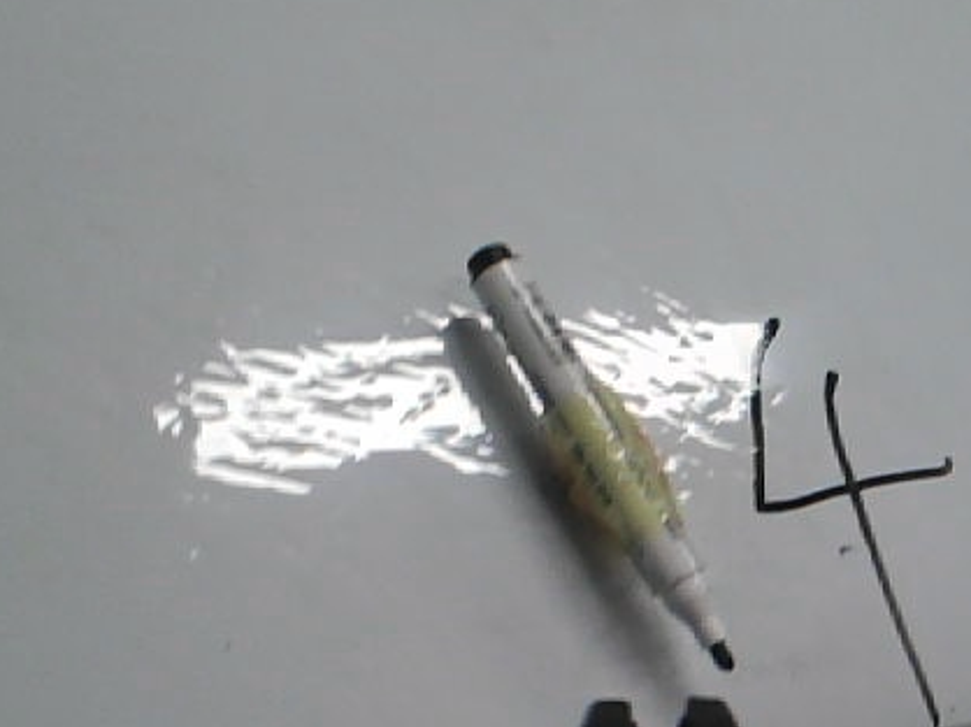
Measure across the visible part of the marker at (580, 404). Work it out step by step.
Actual size ≈ 10.8 cm
Edges: (506, 246), (680, 619)
Apparent size = √((680 - 506)² + (619 - 246)²) = 412 px
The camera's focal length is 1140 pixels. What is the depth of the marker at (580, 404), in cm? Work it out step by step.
Distance = focal length × actual size / apparent size = 1140 × 10.8 / 412 = 29.9 cm
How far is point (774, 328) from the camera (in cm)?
35.5
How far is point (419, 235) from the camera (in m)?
0.322
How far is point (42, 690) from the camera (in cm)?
25.1
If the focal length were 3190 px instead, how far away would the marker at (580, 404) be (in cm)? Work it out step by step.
Distance = focal length × actual size / apparent size = 3190 × 10.8 / 412 = 83.6 cm
